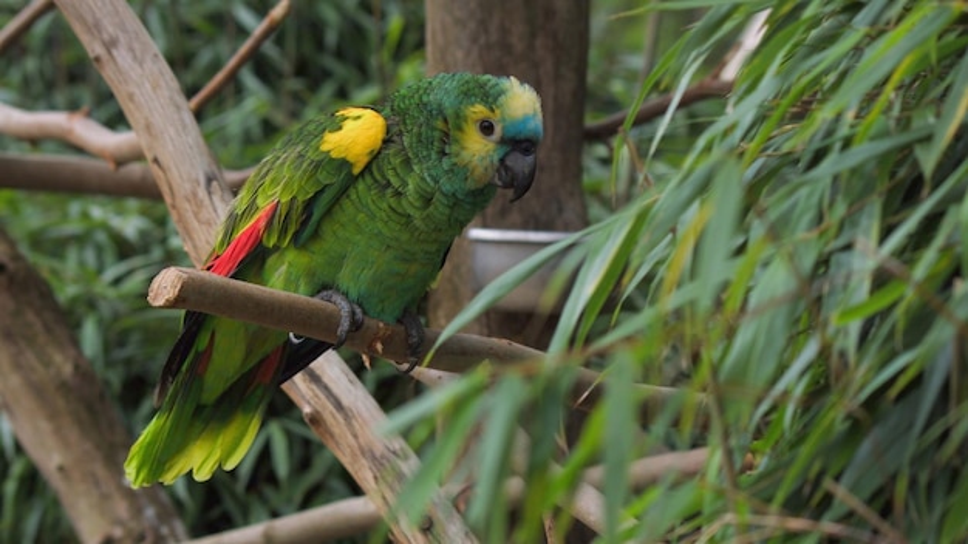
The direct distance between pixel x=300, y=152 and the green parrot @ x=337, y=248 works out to 0.07 m.
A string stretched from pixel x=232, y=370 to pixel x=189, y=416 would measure 0.04 m.
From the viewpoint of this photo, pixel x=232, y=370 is 1.23 m away.
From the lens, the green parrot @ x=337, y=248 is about 1.20 m away.
